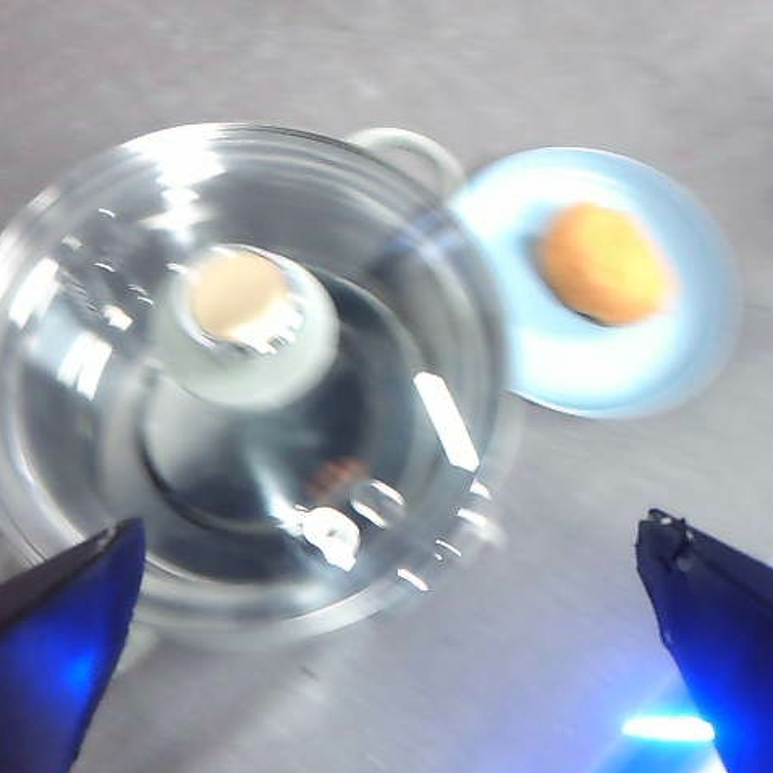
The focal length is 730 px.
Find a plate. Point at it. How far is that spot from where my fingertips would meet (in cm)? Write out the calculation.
Where the fingertips would meet: pixel (394, 537), depth ≈ 13.3 cm
Plate: pixel (574, 364), depth ≈ 48.9 cm
Forward = object depth - fingertip depth = 48.9 - 13.3 = 35.6 cm
Right of the fingertips ≈ 12.0 cm
Down from the fingertips ≈ -4.3 cm
Distance = √(forward² + right² + down²) = √(35.6² + 12.0² + (-4.3)²) = 37.8 cm
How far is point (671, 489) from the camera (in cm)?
47.2
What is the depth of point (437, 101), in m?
0.55
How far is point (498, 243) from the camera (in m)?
0.51
